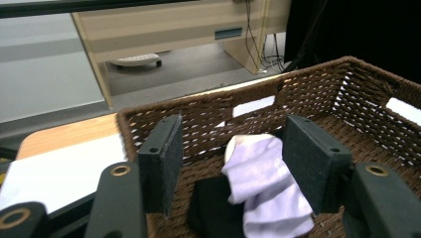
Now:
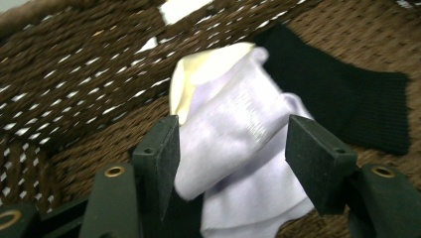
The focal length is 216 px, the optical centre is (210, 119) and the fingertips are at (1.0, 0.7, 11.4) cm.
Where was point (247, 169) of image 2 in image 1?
[271, 194]
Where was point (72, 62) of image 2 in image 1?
[186, 124]
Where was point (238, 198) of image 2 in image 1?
[266, 209]
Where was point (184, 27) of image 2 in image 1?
[240, 119]
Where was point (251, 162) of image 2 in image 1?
[274, 190]
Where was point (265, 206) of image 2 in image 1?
[282, 213]
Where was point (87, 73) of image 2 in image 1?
[189, 132]
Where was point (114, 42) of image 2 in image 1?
[207, 119]
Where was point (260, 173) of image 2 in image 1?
[278, 196]
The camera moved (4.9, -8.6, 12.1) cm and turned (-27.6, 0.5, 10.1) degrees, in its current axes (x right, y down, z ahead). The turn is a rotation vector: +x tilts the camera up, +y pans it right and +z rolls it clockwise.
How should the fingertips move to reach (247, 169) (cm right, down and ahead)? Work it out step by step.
Same point in image 1: (271, 194)
Lens distortion: small
Without the rotation = (271, 194) rotated by (27.6, -0.5, -10.1) degrees = (270, 76)
Disparity in y = 76 − 169 = -93 px
Pixels from centre = 76 − 119 = -43 px
Depth = (focal length × move down − pixels from centre × move ahead) ÷ disparity = (216 × (-8.6) − (-43) × 12.1) ÷ (-93) = (-1857.6 − (-520.3)) ÷ (-93) = -1337.3 ÷ (-93) = 14.4 cm
Right of the camera = (x − centre x) × depth ÷ focal length = (247 − 210) × 14.4 ÷ 216 = 2.5 cm
Down from the camera = (y − centre y) × depth ÷ focal length = (169 − 119) × 14.4 ÷ 216 = 3.3 cm
Offset = (right, down, depth) − fingertips = (2.5, 3.3, 14.4) − (1.0, 0.7, 11.4) = (1.5, 2.6, 3.0) cm
Would the fingertips close on that exact spot? no
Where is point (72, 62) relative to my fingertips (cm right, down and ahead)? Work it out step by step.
Same point in image 1: (186, 124)
Lens distortion: small
Without the rotation = (186, 124) rotated by (27.6, -0.5, -10.1) degrees = (173, 18)
Disparity in x = 173 − 72 = 101 px
Pixels from centre = 173 − 210 = -37 px
Depth = (focal length × move right − pixels from centre × move ahead) ÷ disparity = (216 × 4.9 − (-37) × 12.1) ÷ 101 = (1058.4 − (-447.7)) ÷ 101 = 1506.1 ÷ 101 = 14.9 cm
Right of the camera = (x − centre x) × depth ÷ focal length = (72 − 210) × 14.9 ÷ 216 = -9.5 cm
Down from the camera = (y − centre y) × depth ÷ focal length = (62 − 119) × 14.9 ÷ 216 = -3.9 cm
Offset = (right, down, depth) − fingertips = (-9.5, -3.9, 14.9) − (1.0, 0.7, 11.4) = (-10.5, -4.6, 3.5) cm
Would the fingertips close on that exact spot? no
